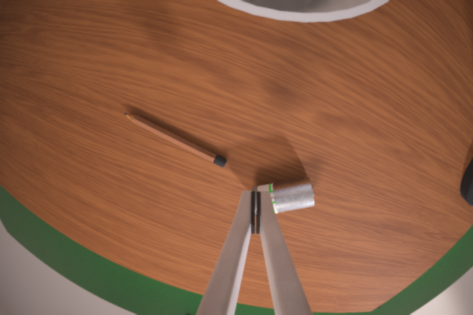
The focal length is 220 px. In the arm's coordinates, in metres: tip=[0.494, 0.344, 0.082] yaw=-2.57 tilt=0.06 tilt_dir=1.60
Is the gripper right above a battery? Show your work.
Battery: at (289, 194)
Going straight down, the gripper lands at: (258, 157)
Gap right in the picture: about 0.026 m
Gap up in the picture: about -0.021 m
Picture right, in the arm's axes = (cos(yaw), sin(yaw)) = (cos(-2.57), sin(-2.57)) = (-0.841, -0.541)
Picture up, in the arm's axes = (-sin(yaw), cos(yaw)) = (0.541, -0.841)
Move = gap right * picture right + gap up * picture up = 0.026 * (-0.841, -0.541) + (-0.021) * (0.541, -0.841) = (-0.033, 0.004) m
Target = tip + move = (0.494, 0.344) + (-0.033, 0.004) = (0.461, 0.348) m
Length of the move = sqrt((-0.033)^2 + 0.004^2) = 0.033 m
Lined up (within 0.02 m)? 0.033 >= 0.02, so no
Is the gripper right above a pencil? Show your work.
Pencil: at (177, 140)
Going straight down, the gripper lands at: (258, 157)
Gap right in the picture: about -0.065 m
Gap up in the picture: about 0.017 m
Picture right, in the arm's axes = (cos(yaw), sin(yaw)) = (cos(-2.57), sin(-2.57)) = (-0.841, -0.541)
Picture up, in the arm's axes = (-sin(yaw), cos(yaw)) = (0.541, -0.841)
Move = gap right * picture right + gap up * picture up = -0.065 * (-0.841, -0.541) + 0.017 * (0.541, -0.841) = (0.064, 0.021) m
Target = tip + move = (0.494, 0.344) + (0.064, 0.021) = (0.558, 0.365) m
Length of the move = sqrt(0.064^2 + 0.021^2) = 0.067 m
Lined up (within 0.02 m)? 0.067 >= 0.02, so no
